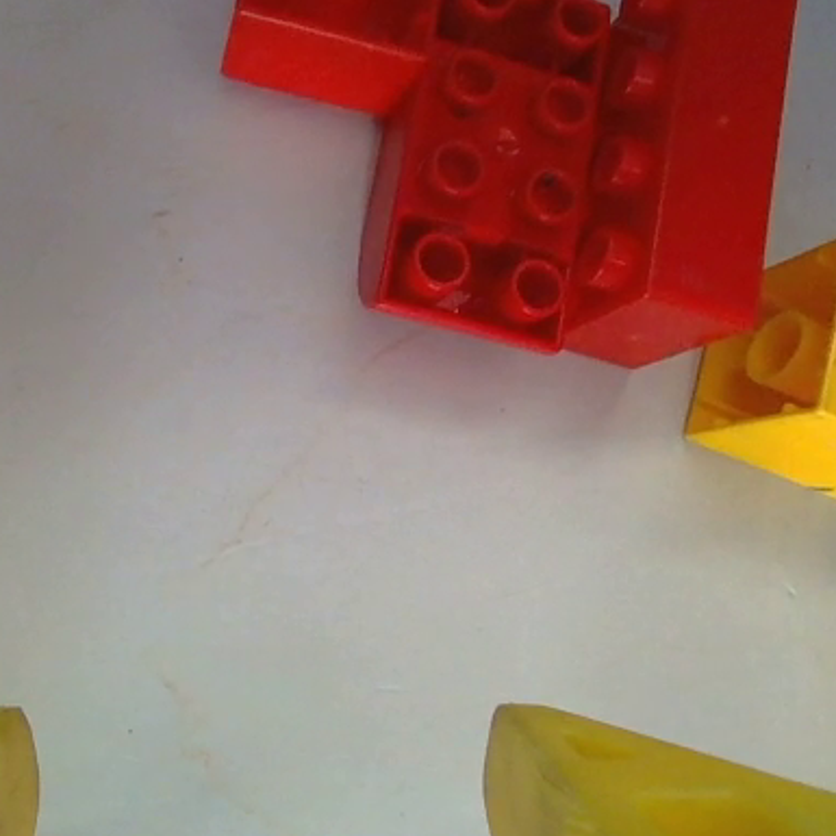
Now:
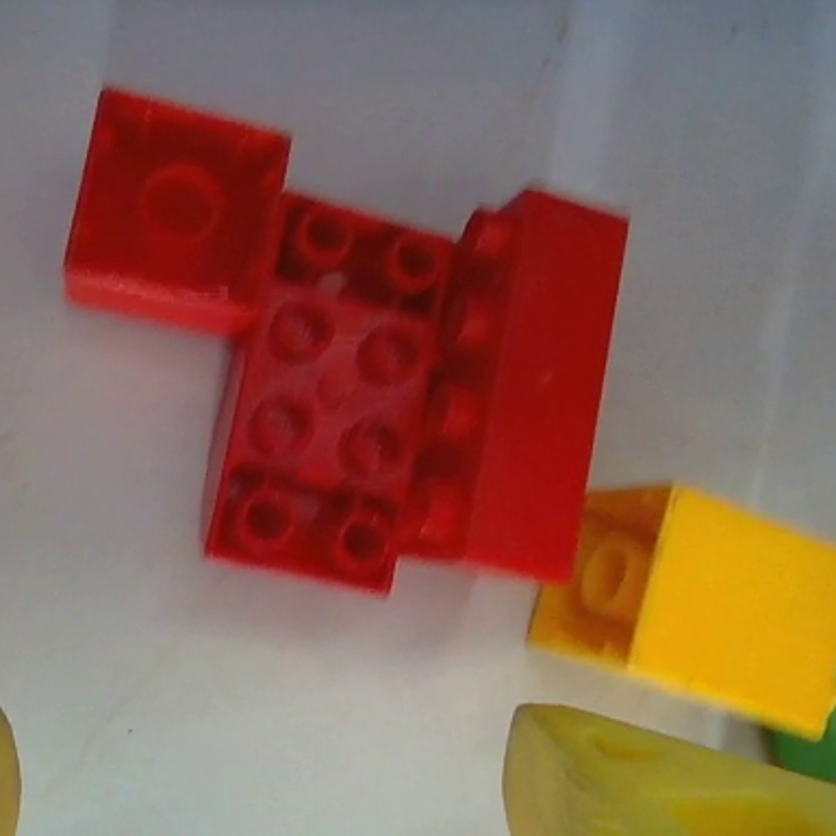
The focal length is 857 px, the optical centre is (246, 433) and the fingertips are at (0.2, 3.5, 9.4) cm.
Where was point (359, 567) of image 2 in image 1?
[534, 314]
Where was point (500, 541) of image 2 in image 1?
[680, 283]
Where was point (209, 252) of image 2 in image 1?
[376, 3]
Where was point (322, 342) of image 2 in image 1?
[488, 95]
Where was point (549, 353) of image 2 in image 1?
[724, 97]
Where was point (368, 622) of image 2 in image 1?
[527, 405]
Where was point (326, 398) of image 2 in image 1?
[494, 150]
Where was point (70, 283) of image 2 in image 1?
[236, 37]
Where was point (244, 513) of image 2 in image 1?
[416, 257]
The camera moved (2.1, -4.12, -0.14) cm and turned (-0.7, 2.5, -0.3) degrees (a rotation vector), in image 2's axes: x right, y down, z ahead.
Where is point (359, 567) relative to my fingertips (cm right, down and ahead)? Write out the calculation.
In image 1: (534, 314)
Lens distortion: small
Without the rotation = (534, 314) rotated by (0.7, -2.5, 0.3) degrees = (494, 306)
Disparity in y = 306 − 567 = -261 px
Pixels from centre = 306 − 433 = -127 px
Depth = (focal length × move down − pixels from centre × move ahead) ÷ disparity = (857 × (-4.12) − (-127) × (-0.14)) ÷ (-261) = (-3530.84 − 17.78) ÷ (-261) = -3548.62 ÷ (-261) = 13.6 cm
Right of the camera = (x − centre x) × depth ÷ focal length = (359 − 246) × 13.6 ÷ 857 = 1.8 cm
Down from the camera = (y − centre y) × depth ÷ focal length = (567 − 433) × 13.6 ÷ 857 = 2.1 cm
Offset = (right, down, depth) − fingertips = (1.8, 2.1, 13.6) − (0.2, 3.5, 9.4) = (1.6, -1.4, 4.2) cm
If I closed now, would that point be between the fingertips? no
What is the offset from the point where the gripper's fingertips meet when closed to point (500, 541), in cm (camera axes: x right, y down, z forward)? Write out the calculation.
In image 1: (680, 283)
Lens distortion: small
Without the rotation = (680, 283) rotated by (0.7, -2.5, 0.3) degrees = (636, 278)
Disparity in y = 278 − 541 = -263 px
Pixels from centre = 278 − 433 = -155 px
Depth = (focal length × move down − pixels from centre × move ahead) ÷ disparity = (857 × (-4.12) − (-155) × (-0.14)) ÷ (-263) = (-3530.84 − 21.7) ÷ (-263) = -3552.54 ÷ (-263) = 13.5 cm
Right of the camera = (x − centre x) × depth ÷ focal length = (500 − 246) × 13.5 ÷ 857 = 4.0 cm
Down from the camera = (y − centre y) × depth ÷ focal length = (541 − 433) × 13.5 ÷ 857 = 1.7 cm
Offset = (right, down, depth) − fingertips = (4.0, 1.7, 13.5) − (0.2, 3.5, 9.4) = (3.8, -1.8, 4.1) cm
If I closed now, would that point be between the fingertips? no
